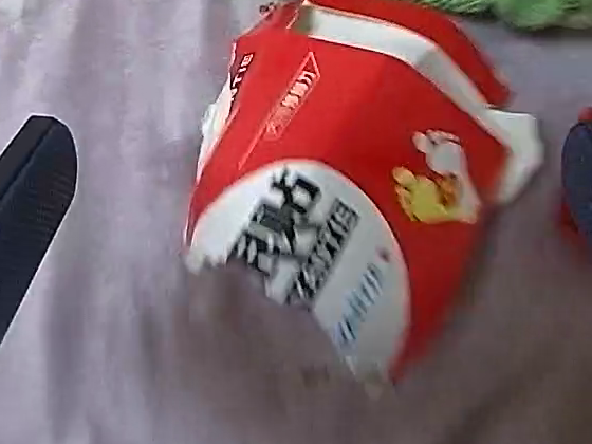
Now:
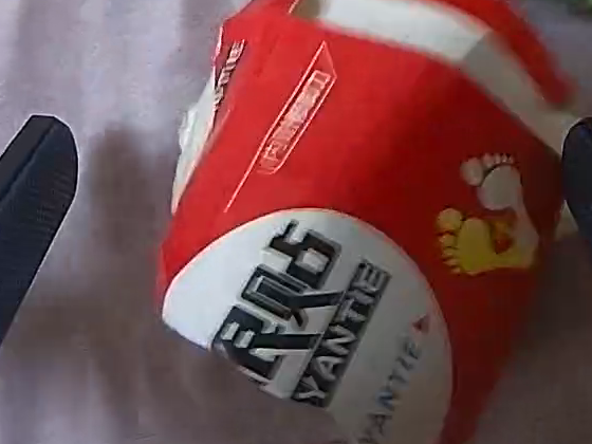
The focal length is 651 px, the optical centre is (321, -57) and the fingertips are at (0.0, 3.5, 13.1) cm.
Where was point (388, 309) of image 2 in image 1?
[358, 238]
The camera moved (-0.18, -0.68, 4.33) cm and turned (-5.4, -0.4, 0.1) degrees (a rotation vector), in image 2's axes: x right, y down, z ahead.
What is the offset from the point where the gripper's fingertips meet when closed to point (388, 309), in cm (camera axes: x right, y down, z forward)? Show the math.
Match in image 1: (358, 238)
Lens distortion: too large to triangulate
Estimated depth ≈ 8.7 cm
Right of the camera ≈ 1.0 cm
Down from the camera ≈ 5.5 cm
Offset = (right, down, depth) − fingertips = (1.0, 5.5, 8.7) − (0.0, 3.5, 13.1) = (1.0, 2.0, -4.4) cm
Would closing now pinch that exact spot? maybe
